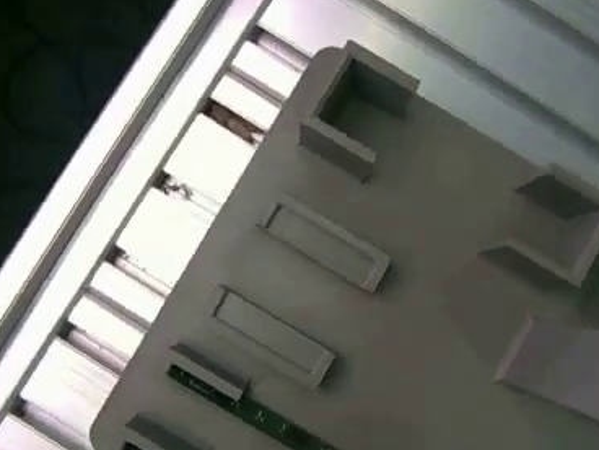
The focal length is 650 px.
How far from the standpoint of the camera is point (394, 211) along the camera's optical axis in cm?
28.6

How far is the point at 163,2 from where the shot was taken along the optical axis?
3.829 feet

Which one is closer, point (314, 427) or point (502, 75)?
point (314, 427)

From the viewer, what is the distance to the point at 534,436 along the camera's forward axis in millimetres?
278

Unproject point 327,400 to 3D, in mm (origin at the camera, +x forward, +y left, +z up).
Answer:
(278, -12, -77)

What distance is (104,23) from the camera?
3.819 feet

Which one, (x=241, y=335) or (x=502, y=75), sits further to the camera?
(x=502, y=75)

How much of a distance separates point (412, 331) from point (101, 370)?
13.9 centimetres

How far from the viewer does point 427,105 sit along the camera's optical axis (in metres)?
0.292

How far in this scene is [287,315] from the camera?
0.281 metres

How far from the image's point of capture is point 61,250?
0.298m

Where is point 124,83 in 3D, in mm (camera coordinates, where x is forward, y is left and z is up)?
(299, 79, 63)

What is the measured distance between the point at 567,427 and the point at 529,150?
0.414 ft

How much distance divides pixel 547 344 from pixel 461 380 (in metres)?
0.045

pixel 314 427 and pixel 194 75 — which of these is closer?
pixel 314 427

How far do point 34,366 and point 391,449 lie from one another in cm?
16.3

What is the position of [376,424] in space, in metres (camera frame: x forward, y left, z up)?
(0.277, -0.034, -0.087)

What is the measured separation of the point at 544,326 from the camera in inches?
10.36

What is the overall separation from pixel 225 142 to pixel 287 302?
7.8 cm

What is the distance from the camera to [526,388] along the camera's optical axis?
0.250m

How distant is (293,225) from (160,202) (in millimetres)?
64
